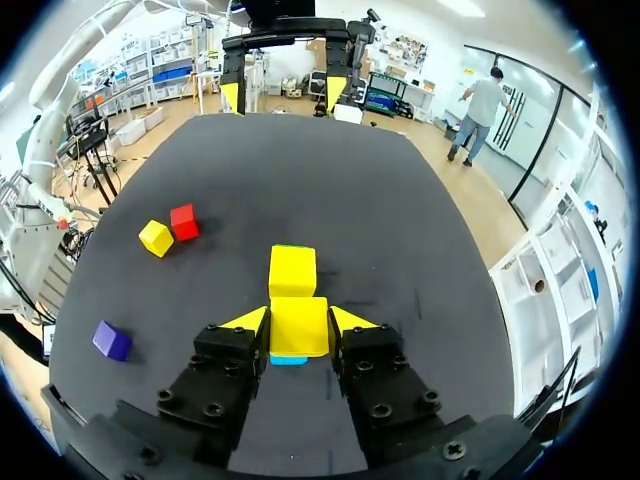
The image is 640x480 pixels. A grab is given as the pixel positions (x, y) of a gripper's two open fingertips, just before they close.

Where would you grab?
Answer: [[147, 257], [169, 228]]

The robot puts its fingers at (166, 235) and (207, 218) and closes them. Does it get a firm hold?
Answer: No

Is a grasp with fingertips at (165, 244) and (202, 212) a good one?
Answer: No

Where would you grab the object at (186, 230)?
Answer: [[195, 211], [198, 237]]

